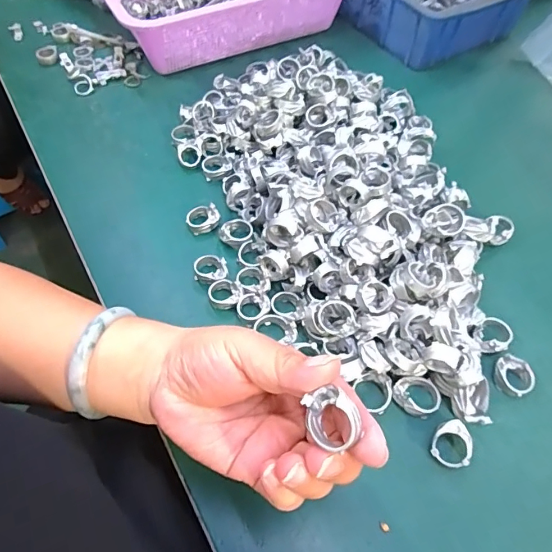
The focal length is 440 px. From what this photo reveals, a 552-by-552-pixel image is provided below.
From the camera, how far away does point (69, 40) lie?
1.790 ft

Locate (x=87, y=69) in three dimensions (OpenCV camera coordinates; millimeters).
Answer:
(-231, -252, 511)

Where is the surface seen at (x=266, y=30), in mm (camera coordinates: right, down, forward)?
(-13, -301, 530)

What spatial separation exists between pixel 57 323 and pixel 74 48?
1.442 ft

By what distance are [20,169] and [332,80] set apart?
0.922m

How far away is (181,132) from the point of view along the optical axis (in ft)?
1.496

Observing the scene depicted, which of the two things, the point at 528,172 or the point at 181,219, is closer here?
the point at 181,219

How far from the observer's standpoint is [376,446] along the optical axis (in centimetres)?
19.3

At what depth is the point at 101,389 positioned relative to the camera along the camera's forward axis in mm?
246

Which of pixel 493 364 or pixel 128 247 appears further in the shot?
pixel 128 247

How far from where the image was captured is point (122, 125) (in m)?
0.466

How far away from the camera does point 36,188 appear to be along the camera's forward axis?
3.580ft

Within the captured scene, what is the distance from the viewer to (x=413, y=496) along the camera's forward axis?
11.48 inches

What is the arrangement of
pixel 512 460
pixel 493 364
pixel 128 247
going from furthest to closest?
pixel 128 247 > pixel 493 364 > pixel 512 460

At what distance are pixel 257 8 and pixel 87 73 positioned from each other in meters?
0.220

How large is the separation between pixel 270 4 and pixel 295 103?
19.6 centimetres

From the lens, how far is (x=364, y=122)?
44.0cm

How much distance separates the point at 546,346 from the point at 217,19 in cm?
48.2

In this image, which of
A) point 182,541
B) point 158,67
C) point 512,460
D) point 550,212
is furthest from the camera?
point 158,67

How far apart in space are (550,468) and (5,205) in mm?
1232

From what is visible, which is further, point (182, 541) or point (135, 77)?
point (135, 77)

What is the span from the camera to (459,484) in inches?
11.66

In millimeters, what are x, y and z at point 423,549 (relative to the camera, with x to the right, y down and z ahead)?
(85, 160, 276)
